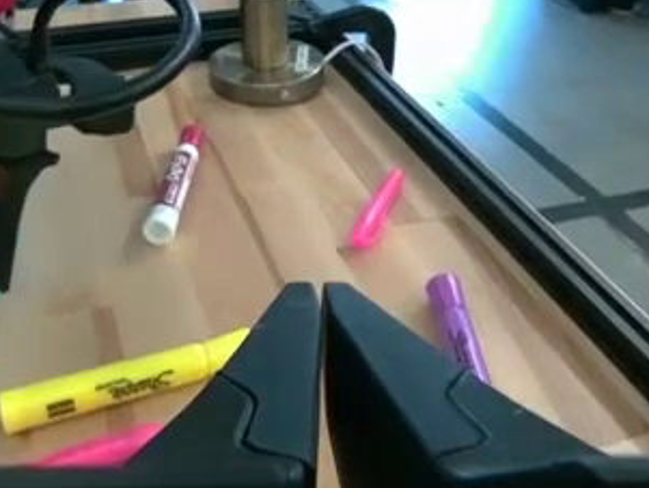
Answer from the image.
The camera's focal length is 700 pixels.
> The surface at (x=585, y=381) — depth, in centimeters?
Approximately 34.8 cm.
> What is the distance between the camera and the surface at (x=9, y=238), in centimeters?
Approximately 33.6 cm.
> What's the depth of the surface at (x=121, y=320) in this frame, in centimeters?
Approximately 35.9 cm.
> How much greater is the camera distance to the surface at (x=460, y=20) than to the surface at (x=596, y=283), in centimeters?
Approximately 274.0 cm.
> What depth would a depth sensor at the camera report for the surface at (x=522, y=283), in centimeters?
Approximately 40.4 cm.
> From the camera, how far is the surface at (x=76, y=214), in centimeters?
Approximately 42.8 cm.
